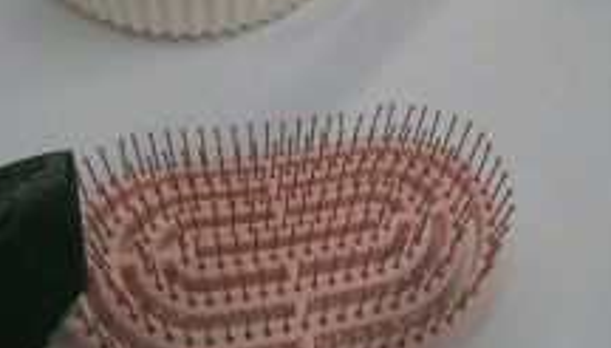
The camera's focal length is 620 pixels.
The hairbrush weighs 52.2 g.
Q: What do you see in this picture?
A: A pink hairbrush with dark pins facing up lies on a white surface, with a ribbed cream object behind it and a dark green object at the left edge.
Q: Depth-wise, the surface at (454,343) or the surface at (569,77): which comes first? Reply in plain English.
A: The surface at (454,343) is closer.
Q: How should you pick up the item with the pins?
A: Grip it gently by its solid pink rim so the thin pins don't get bent.
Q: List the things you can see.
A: Pink hairbrush, ribbed cream object, dark green object, white surface
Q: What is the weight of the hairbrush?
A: The hairbrush weighs 52.2 g.
